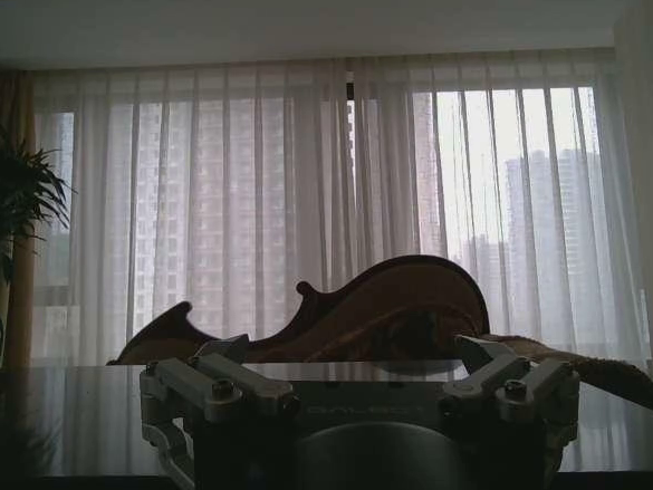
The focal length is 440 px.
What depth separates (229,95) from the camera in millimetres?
2722

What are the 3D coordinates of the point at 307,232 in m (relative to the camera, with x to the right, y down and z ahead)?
(-0.111, -0.074, 2.600)

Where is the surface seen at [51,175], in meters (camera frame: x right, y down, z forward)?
(-1.334, -0.337, 2.118)

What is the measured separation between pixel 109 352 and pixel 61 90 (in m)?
1.671

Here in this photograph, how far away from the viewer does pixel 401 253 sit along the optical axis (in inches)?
100.79

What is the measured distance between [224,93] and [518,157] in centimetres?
184.8

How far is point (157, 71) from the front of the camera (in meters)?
2.743

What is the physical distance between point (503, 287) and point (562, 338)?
427mm

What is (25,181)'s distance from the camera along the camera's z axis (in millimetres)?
2020

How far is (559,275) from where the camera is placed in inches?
98.52

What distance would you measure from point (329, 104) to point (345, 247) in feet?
2.937

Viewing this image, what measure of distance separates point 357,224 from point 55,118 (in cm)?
203.0

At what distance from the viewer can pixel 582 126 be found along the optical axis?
2.616 meters

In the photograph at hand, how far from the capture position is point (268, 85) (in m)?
2.719

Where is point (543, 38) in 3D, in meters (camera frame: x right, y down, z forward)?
(1.176, -1.123, 2.328)

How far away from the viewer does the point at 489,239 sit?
2.560 metres

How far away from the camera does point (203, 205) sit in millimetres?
2641

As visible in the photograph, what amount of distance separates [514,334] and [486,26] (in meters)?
1.671
